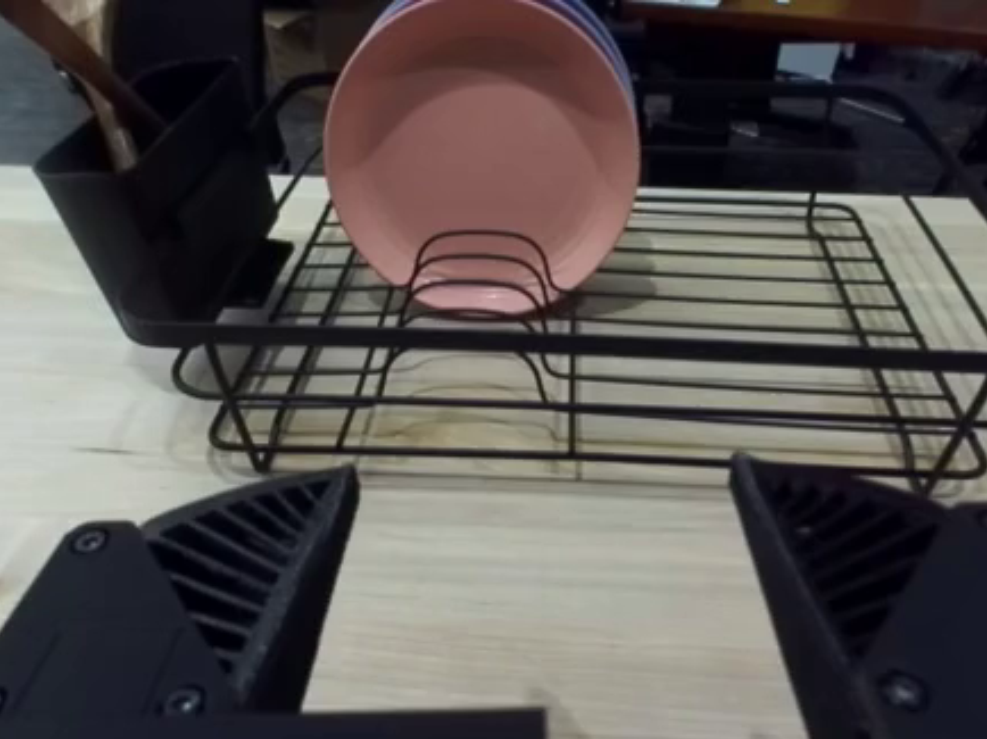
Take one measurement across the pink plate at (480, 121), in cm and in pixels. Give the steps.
True size ≈ 17.6 cm
Edge pixels: (326, 156), (637, 156)
Apparent size = 637 − 326 = 311 px
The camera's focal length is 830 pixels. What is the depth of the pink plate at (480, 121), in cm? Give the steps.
Distance from the camera = focal length × true size ÷ apparent size = 830 × 17.6 ÷ 311 = 47.0 cm
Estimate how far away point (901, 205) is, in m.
0.62
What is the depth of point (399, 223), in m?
0.49
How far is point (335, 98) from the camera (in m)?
0.46
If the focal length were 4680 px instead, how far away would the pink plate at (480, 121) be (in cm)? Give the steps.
Distance from the camera = focal length × true size ÷ apparent size = 4680 × 17.6 ÷ 311 = 264.8 cm
